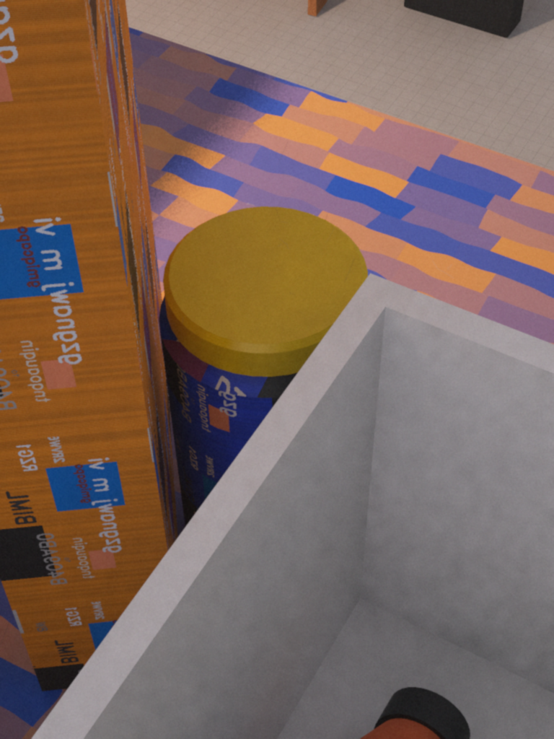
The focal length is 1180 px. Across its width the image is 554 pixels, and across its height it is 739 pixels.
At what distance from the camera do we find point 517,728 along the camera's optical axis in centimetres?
43.0

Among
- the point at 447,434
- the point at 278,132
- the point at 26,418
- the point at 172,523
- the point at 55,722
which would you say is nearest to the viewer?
the point at 55,722

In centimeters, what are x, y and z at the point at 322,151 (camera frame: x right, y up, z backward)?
(2.5, 11.9, -64.5)

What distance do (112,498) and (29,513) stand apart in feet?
0.084

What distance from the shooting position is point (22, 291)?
283 mm

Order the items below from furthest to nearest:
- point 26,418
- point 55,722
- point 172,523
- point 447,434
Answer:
point 172,523, point 447,434, point 26,418, point 55,722

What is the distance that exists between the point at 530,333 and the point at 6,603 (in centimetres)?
26.7

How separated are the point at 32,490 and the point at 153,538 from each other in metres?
0.046

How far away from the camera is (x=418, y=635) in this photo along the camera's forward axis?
0.454 m

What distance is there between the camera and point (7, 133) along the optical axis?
0.248 metres

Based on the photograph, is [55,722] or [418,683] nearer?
[55,722]

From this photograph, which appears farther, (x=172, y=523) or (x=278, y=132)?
(x=278, y=132)

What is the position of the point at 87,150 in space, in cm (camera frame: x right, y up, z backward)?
(-4.1, 4.7, -25.3)

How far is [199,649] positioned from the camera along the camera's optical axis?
0.999ft

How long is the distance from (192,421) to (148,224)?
10.9cm

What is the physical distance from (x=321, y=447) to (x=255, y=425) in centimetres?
5.1

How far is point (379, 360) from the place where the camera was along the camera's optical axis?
0.354 metres

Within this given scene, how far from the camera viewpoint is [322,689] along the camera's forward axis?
0.440 metres

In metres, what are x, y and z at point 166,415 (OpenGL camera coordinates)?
(-0.045, -0.019, -0.480)

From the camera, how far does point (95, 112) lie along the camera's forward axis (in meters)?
0.246

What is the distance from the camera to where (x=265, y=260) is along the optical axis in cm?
38.1

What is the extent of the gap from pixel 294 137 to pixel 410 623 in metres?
0.302

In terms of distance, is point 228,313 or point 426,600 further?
point 426,600
